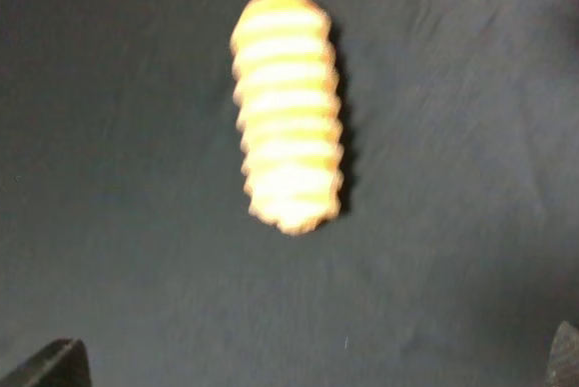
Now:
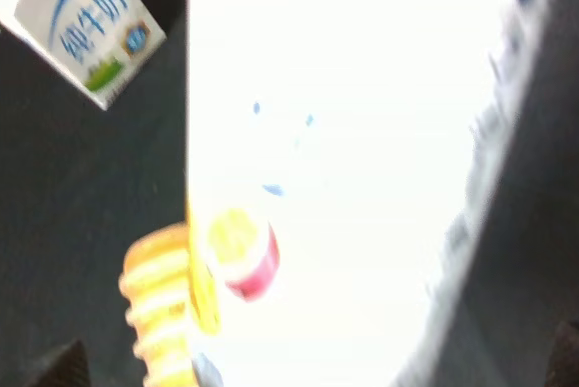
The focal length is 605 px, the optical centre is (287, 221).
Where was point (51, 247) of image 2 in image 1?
[170, 10]
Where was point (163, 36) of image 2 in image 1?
out of view
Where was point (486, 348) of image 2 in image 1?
[529, 165]
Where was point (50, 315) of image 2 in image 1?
[159, 66]
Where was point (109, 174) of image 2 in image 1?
out of view
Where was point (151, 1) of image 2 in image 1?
out of view
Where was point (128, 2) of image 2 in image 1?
out of view
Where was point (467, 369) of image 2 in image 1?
[508, 178]
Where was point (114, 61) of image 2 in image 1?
out of view
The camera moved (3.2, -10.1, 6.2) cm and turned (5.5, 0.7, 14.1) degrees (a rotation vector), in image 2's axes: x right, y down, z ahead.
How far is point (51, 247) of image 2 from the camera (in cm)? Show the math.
In image 1: (170, 10)
Lens distortion: small
Corrected for the turn = (170, 10) rotated by (-5.5, -0.7, -14.1) degrees = (126, 107)
Disparity in y = 107 - 247 = -140 px
Pixels from centre = 107 - 221 = -114 px
Depth = (focal length × move down - pixels from centre × move ahead) / disparity = (605 × (-10.1) - (-114) × 6.2) / (-140) = (-6110.5 - (-706.8)) / (-140) = -5403.7 / (-140) = 38.6 cm
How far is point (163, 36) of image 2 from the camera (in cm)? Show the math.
In image 1: out of view, so can't triangulate
Depth by eye ≈ 41.5 cm
